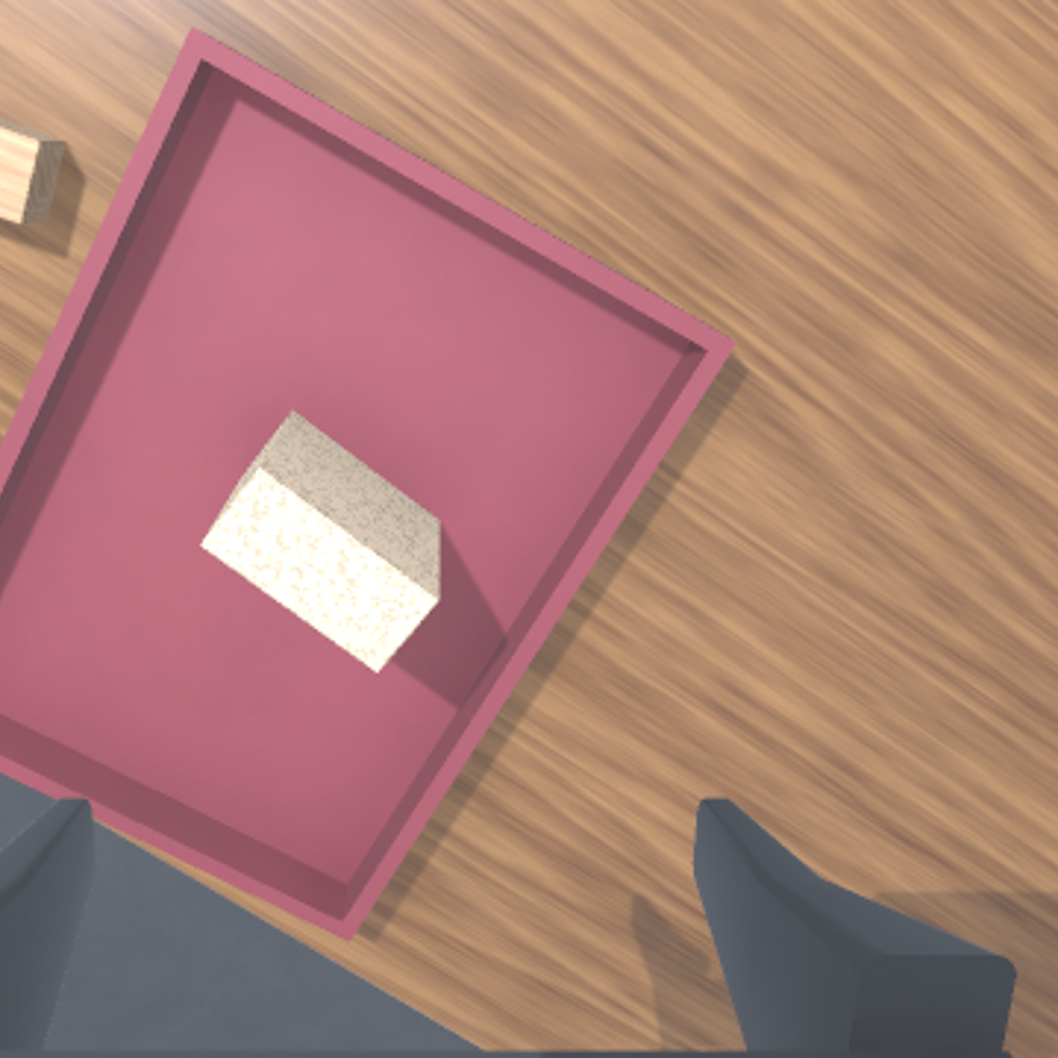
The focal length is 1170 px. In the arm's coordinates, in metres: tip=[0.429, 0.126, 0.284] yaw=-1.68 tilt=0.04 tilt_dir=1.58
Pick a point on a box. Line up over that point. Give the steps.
Box: pixel (330, 542)
Where the gripper would land: (425, 370)
Offset right in the picture ≈ -0.029 m
Offset up in the picture ≈ -0.039 m
Picture right, in the arm's axes = (cos(yaw), sin(yaw)) = (cos(-1.68), sin(-1.68)) = (-0.109, -0.994)
Picture up, in the arm's axes = (-sin(yaw), cos(yaw)) = (0.994, -0.109)
Move = offset right × picture right + offset up × picture up = -0.029 × (-0.109, -0.994) + (-0.039) × (0.994, -0.109) = (-0.036, 0.033) m
Goal = tip + move = (0.429, 0.126) + (-0.036, 0.033) = (0.393, 0.159) m
Distance to move = √((-0.036)² + 0.033²) = 0.049 m
Lined up to begin with (within 0.02 m)? 0.049 ≥ 0.02, so no
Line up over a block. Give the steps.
Block: pixel (1, 168)
Where the gripper would land: (425, 370)
Offset right in the picture ≈ -0.146 m
Offset up in the picture ≈ 0.074 m
Picture right, in the arm's axes = (cos(yaw), sin(yaw)) = (cos(-1.68), sin(-1.68)) = (-0.109, -0.994)
Picture up, in the arm's axes = (-sin(yaw), cos(yaw)) = (0.994, -0.109)
Move = offset right × picture right + offset up × picture up = -0.146 × (-0.109, -0.994) + 0.074 × (0.994, -0.109) = (0.089, 0.137) m
Goal = tip + move = (0.429, 0.126) + (0.089, 0.137) = (0.518, 0.263) m
Distance to move = √(0.089² + 0.137²) = 0.163 m
Lined up to begin with (within 0.02 m)? 0.163 ≥ 0.02, so no
